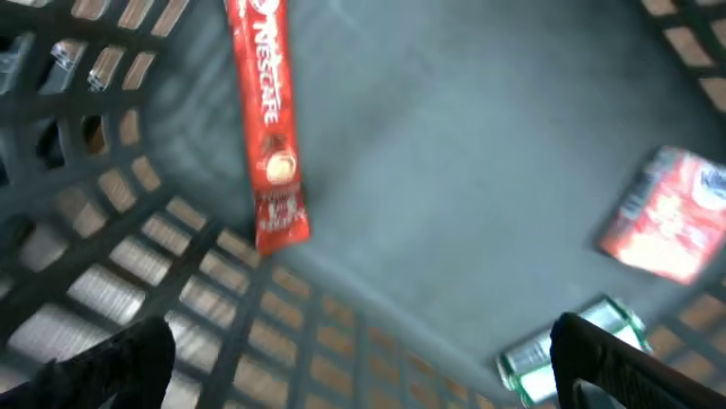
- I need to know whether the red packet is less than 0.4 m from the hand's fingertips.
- Yes.
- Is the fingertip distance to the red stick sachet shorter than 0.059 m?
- No.
